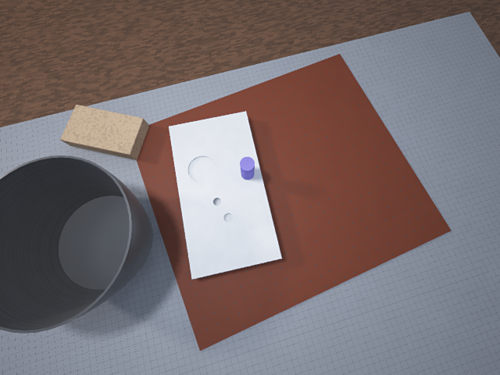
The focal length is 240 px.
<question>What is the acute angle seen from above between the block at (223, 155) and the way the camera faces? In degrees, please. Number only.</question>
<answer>13</answer>
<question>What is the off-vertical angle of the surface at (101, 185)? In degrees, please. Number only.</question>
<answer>14</answer>
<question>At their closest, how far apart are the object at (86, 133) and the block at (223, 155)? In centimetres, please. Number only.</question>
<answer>4</answer>
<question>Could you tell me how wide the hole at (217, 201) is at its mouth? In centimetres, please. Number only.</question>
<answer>1</answer>
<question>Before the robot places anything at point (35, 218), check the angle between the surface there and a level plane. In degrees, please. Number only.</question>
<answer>77</answer>
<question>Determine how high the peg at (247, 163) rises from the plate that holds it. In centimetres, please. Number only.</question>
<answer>4</answer>
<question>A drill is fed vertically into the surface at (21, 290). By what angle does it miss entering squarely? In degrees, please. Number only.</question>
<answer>79</answer>
